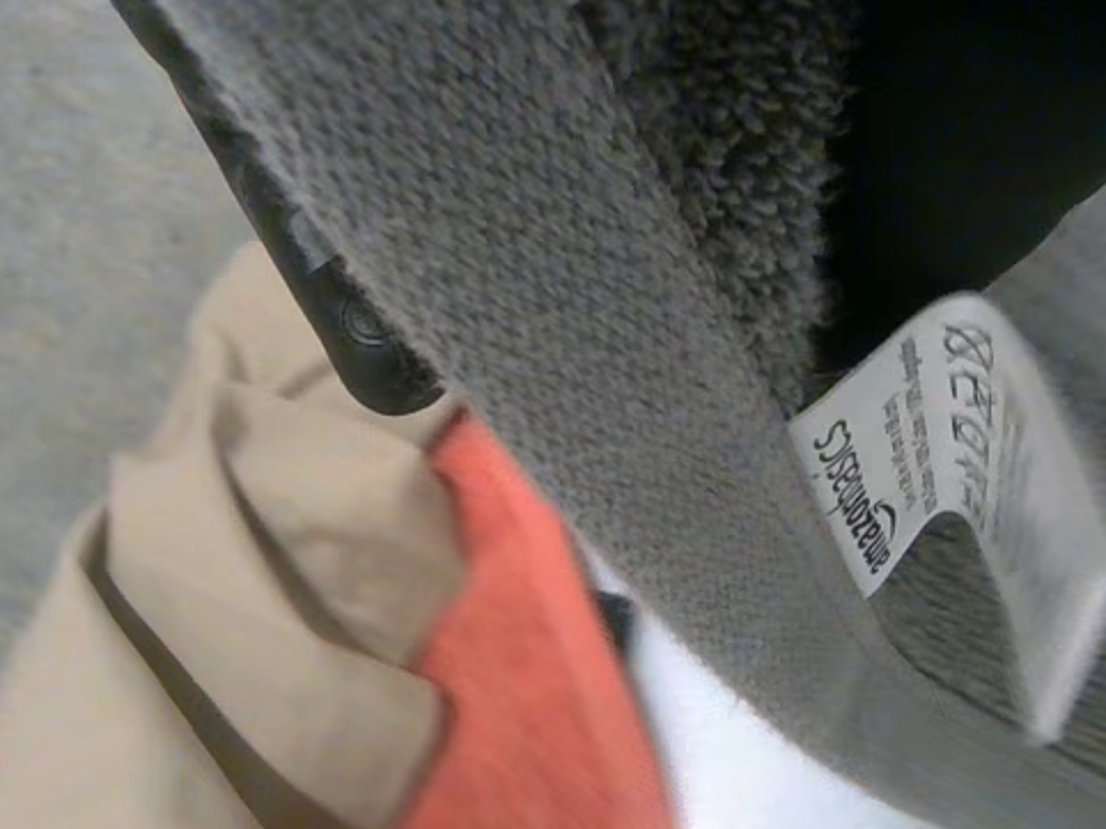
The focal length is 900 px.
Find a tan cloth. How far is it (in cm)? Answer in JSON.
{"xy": [136, 795], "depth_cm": 22.1}
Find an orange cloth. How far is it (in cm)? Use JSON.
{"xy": [538, 807], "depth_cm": 26.0}
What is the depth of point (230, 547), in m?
0.28
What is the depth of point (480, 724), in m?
0.29
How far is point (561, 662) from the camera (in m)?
0.28
